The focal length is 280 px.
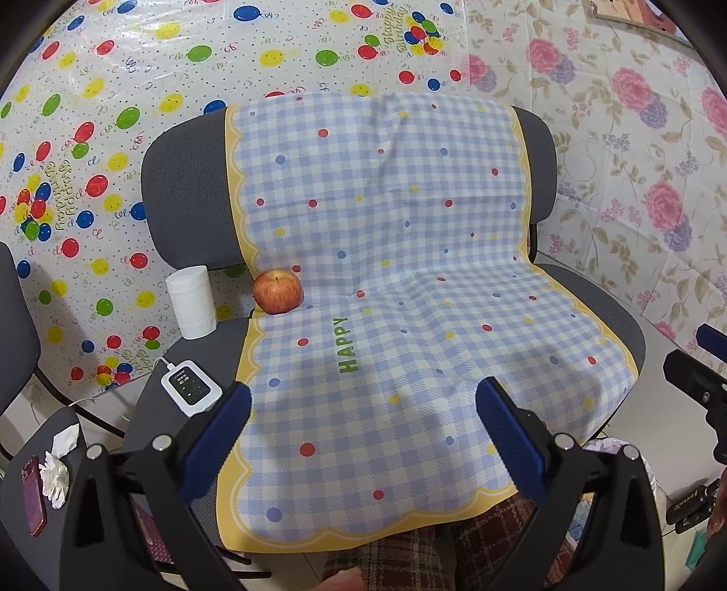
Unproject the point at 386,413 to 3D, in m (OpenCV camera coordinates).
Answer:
(0.025, 0.111, 0.278)

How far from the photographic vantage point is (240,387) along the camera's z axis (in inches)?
3.87

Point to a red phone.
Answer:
(32, 495)

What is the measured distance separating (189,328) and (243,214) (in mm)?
203

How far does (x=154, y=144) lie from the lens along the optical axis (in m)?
0.32

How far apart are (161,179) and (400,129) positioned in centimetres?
41.7

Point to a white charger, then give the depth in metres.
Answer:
(191,387), 0.299 metres

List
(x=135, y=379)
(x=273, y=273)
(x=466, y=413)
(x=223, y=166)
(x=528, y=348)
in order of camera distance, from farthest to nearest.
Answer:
1. (x=135, y=379)
2. (x=273, y=273)
3. (x=223, y=166)
4. (x=528, y=348)
5. (x=466, y=413)

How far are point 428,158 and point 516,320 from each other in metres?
0.31

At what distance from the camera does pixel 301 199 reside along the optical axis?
404 millimetres

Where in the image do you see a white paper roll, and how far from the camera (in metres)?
(191, 302), 0.378 metres

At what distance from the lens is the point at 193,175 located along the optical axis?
14.04 inches

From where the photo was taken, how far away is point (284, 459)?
0.24 meters

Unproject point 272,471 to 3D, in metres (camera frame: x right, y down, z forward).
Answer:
(-0.089, 0.163, 0.232)

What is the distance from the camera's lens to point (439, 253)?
1.744 ft

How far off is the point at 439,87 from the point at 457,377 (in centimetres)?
75.8

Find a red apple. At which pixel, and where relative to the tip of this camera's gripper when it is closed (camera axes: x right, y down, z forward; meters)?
(277, 291), offset (-0.134, -0.059, 0.296)

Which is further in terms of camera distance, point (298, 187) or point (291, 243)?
point (291, 243)

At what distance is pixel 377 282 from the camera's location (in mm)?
518

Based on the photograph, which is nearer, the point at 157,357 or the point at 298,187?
the point at 298,187

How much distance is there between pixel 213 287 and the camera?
58.2 centimetres
